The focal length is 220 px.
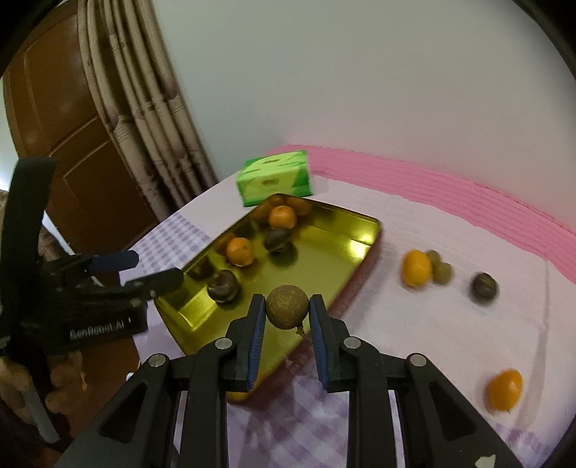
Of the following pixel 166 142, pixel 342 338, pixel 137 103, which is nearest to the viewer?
pixel 342 338

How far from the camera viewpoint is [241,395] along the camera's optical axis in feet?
0.432

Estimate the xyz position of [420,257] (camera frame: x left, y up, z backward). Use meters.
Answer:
(-0.140, -0.013, -0.203)

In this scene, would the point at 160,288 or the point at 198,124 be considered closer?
the point at 160,288

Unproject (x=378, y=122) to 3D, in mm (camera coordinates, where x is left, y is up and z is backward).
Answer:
(-201, 268, -403)

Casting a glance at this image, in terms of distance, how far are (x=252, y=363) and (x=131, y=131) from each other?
120.6cm

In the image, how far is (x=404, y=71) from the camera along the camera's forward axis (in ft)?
0.908

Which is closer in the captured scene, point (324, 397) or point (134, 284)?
point (134, 284)

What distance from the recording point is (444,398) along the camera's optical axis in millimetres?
45

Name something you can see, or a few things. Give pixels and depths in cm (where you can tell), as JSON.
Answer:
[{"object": "small round brown fruit", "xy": [287, 307], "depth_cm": 11.0}, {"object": "rectangular gold metal tray", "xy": [338, 221], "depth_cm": 28.2}, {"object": "dark fruit", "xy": [484, 286]}, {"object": "orange fruit", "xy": [417, 268], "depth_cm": 20.0}]

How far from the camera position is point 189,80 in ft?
2.432

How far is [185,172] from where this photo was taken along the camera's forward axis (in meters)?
1.072

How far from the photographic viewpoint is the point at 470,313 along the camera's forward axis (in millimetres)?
167

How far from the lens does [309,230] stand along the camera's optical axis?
0.323 metres

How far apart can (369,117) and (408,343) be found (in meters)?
0.449

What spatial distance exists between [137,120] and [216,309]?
3.475 ft

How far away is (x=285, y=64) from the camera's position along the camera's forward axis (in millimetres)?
438

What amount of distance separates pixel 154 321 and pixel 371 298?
0.288 meters
